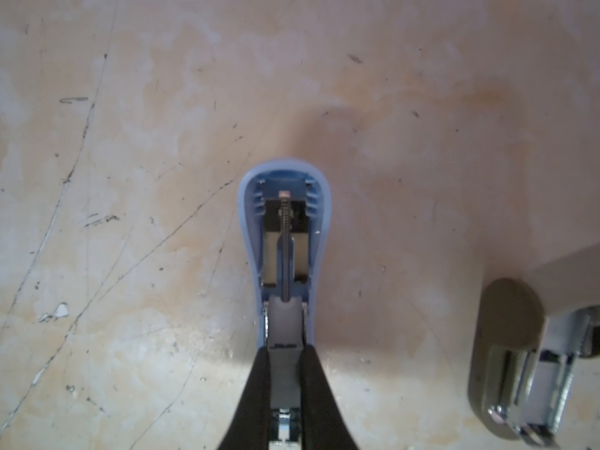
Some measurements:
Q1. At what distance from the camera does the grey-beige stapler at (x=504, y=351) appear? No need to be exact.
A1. Maybe 109 millimetres.

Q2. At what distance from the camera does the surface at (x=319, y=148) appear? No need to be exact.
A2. Maybe 111 millimetres.

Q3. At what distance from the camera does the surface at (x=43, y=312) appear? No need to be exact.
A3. Maybe 110 millimetres.

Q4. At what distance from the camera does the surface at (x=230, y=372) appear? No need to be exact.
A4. Maybe 117 millimetres.

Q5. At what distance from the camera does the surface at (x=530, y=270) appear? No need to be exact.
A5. Maybe 121 millimetres.

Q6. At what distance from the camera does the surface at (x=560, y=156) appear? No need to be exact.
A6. Maybe 117 millimetres.

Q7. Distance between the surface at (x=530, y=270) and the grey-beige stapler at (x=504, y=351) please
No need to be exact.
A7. roughly 37 millimetres

